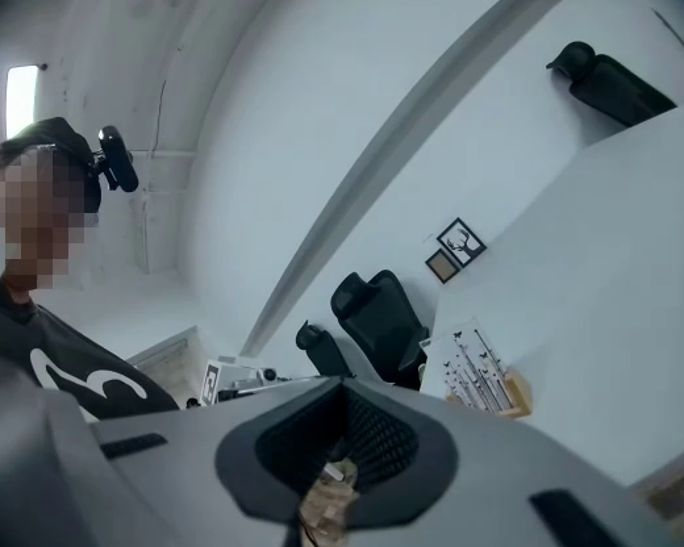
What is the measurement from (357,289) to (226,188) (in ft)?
4.227

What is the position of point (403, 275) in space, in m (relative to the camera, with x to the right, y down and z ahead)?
(0.335, 0.009, 1.065)

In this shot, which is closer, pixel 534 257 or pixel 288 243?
pixel 534 257

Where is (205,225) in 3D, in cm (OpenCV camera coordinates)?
(-128.9, -46.4, 168.9)

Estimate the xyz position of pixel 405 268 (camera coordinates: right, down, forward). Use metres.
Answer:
(0.345, -0.027, 1.047)

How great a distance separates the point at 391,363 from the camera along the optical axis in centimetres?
105.8

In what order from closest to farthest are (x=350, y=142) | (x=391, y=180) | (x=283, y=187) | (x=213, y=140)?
(x=350, y=142) → (x=391, y=180) → (x=283, y=187) → (x=213, y=140)

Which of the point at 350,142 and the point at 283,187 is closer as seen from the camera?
the point at 350,142

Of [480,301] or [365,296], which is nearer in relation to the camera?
[480,301]

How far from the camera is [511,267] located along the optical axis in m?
0.476

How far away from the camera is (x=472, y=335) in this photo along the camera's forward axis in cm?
20.1

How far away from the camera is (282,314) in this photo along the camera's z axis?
1683 millimetres

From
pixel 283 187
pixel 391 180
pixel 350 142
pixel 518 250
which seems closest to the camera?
pixel 518 250

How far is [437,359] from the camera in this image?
23.2cm

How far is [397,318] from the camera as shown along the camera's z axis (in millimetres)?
985

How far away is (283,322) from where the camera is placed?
5.602ft

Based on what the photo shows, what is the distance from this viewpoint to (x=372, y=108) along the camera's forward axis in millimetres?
765

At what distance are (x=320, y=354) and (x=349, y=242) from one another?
2.771 ft

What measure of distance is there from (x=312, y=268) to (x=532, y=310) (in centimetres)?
123.3

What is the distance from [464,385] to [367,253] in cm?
96.3

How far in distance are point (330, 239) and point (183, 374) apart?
5551mm

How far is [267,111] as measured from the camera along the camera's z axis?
103.9 cm

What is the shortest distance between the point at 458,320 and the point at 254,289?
57.91 inches
